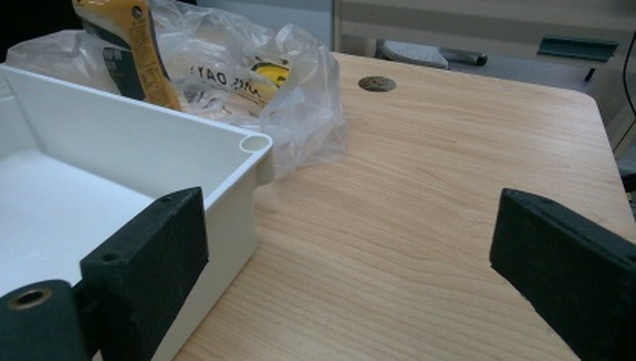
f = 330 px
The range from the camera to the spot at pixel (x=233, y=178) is 166 mm.
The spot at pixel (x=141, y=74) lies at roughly 314 mm from the camera.
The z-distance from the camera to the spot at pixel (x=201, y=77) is 410 mm.
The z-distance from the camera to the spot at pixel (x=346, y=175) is 297 mm.
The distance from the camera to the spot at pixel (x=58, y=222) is 253 mm.
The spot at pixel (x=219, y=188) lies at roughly 160 mm from the camera.
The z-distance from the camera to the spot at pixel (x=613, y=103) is 1322 mm.
